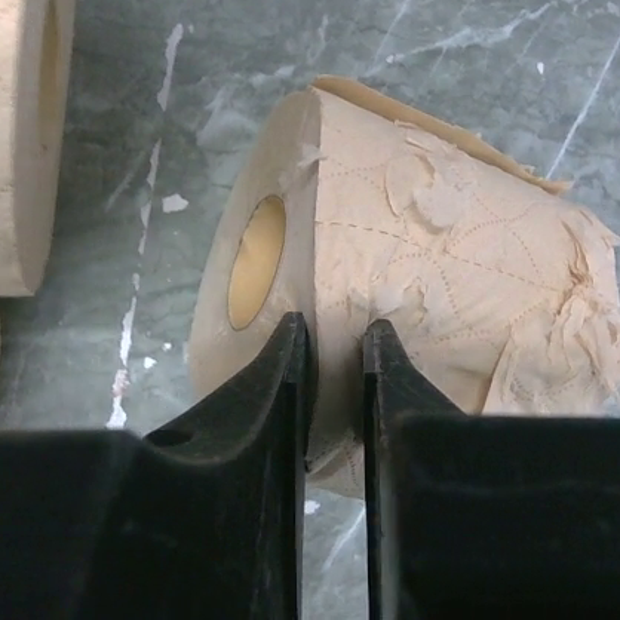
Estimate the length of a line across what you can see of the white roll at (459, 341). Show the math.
Physical size: about 13.8 cm
Edges: (221, 222), (596, 410)
Size in the image = sqrt((596 - 221)^2 + (410 - 222)^2) = 419 px
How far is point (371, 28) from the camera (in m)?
0.236
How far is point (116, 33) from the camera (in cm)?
19.8
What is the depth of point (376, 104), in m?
0.177
